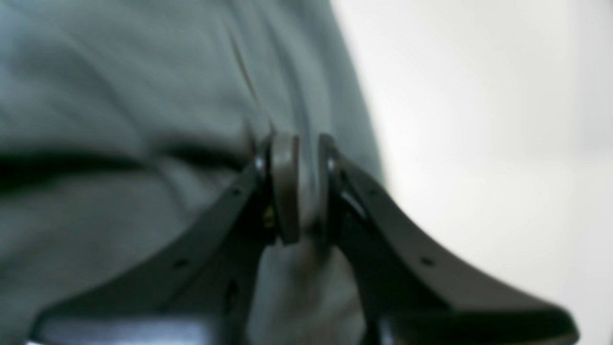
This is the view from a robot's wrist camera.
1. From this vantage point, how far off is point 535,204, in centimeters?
Its depth is about 15.8 centimeters.
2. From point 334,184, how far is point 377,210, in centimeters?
I get 2.1 centimeters.
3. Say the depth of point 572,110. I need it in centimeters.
It's about 17.0 centimeters away.
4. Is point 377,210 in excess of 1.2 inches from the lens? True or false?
True
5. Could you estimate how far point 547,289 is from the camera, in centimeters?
Its depth is about 15.3 centimeters.
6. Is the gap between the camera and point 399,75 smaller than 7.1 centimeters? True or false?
False
